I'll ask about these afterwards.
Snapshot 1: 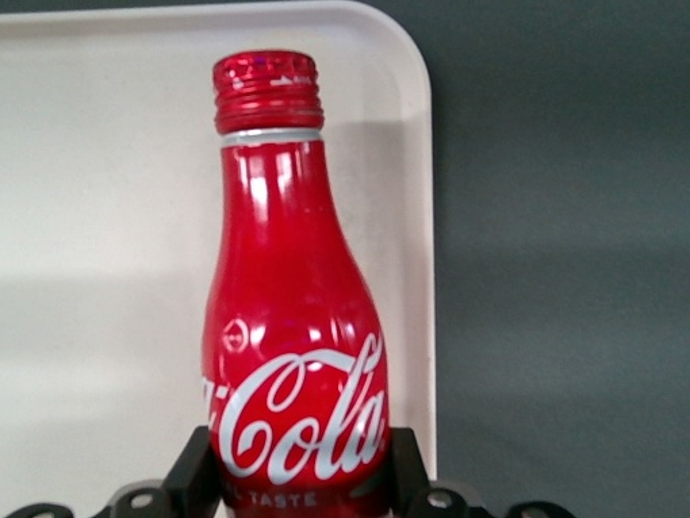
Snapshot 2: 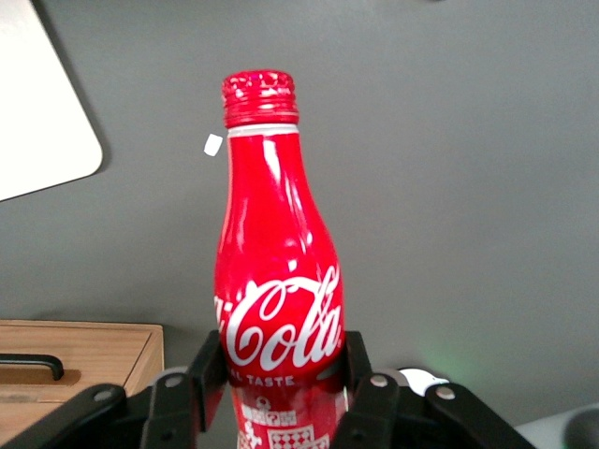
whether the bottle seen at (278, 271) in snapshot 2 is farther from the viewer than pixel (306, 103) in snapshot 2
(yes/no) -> No.
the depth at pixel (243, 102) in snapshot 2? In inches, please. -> 4.7
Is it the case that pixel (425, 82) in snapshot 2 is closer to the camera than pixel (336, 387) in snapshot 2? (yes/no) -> No.
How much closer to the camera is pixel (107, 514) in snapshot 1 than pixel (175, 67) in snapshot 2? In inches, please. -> 14.8
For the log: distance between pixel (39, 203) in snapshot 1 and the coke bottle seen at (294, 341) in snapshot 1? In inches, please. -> 5.7
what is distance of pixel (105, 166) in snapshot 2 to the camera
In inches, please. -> 20.1
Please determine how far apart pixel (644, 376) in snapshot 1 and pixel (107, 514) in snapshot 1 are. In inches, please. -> 8.0
